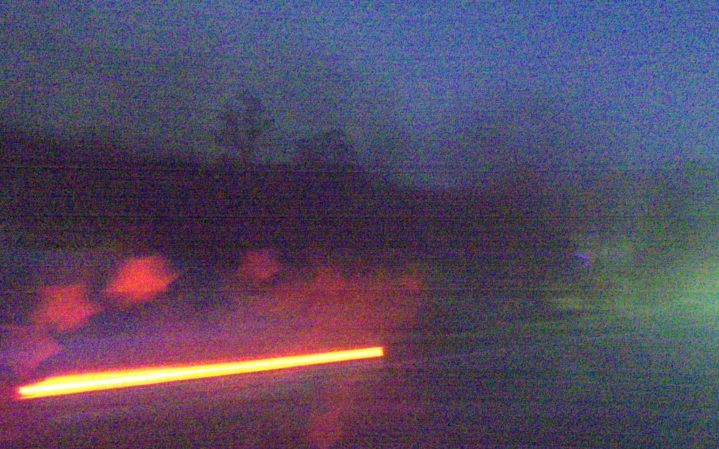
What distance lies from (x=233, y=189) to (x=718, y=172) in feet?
67.9

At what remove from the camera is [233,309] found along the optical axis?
3.06m

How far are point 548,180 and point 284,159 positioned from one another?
889 centimetres

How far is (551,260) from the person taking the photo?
1442 cm

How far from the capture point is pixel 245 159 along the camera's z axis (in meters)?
11.8

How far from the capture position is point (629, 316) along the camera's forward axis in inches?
368

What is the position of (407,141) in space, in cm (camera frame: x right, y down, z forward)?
(142, -233, 1356)

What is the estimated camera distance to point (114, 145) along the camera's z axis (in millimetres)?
10049

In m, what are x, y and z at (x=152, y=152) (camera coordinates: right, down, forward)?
(-4.33, -1.45, 10.07)

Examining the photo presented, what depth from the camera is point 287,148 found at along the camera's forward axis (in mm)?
12239

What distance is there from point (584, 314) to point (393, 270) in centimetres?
451

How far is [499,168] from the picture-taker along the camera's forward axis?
52.3ft

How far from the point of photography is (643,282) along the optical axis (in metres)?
14.8

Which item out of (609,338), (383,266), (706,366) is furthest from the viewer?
(383,266)

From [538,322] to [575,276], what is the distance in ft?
19.9

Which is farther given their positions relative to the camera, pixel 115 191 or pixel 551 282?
pixel 551 282

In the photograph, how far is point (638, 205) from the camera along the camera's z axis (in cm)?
1516

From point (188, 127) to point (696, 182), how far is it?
21.7 m

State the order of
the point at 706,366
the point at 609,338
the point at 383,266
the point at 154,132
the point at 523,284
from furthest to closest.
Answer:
the point at 523,284
the point at 383,266
the point at 154,132
the point at 609,338
the point at 706,366

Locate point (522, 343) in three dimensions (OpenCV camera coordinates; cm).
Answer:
(256, 179, 697)

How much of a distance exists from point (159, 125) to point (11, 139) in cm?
272

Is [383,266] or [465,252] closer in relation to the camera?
[383,266]

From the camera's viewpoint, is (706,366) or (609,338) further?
(609,338)
